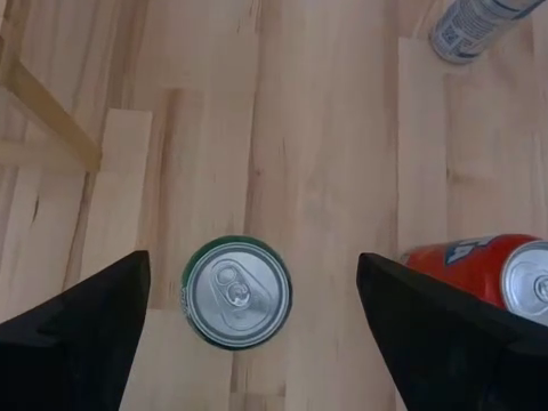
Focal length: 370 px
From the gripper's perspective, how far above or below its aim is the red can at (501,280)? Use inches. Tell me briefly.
2.1 inches down in the wrist view.
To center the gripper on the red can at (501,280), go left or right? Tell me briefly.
Right, I think.
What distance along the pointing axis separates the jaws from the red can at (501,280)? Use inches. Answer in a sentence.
It's 3.4 inches.
